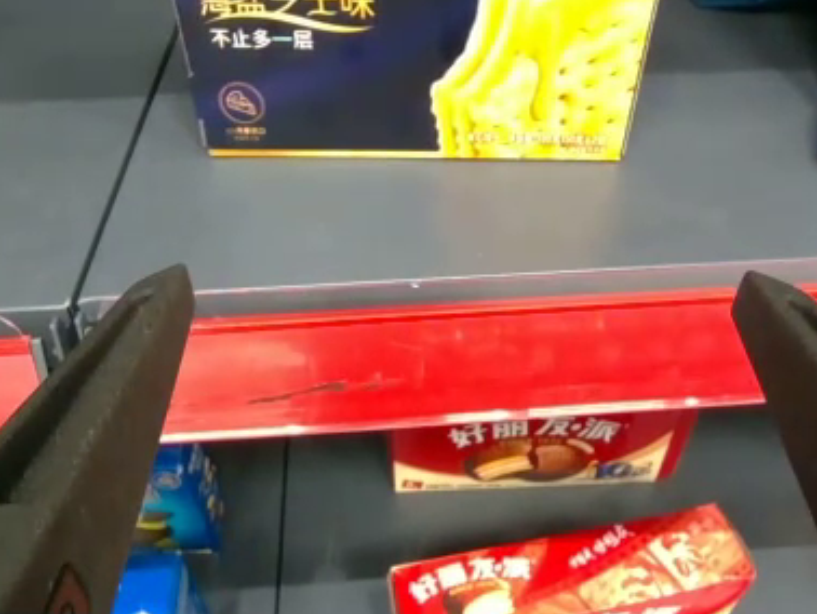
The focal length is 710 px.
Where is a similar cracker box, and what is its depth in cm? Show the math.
Location: (422, 33)
Edges: (182, 43), (647, 43)
Apparent span = 647 - 182 = 465 px
Actual span ≈ 15.4 cm
Distance = focal length * actual span / apparent span = 710 * 15.4 / 465 = 23.5 cm
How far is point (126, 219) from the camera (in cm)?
24.5
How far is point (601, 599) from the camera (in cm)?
46.5
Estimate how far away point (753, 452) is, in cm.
64.7
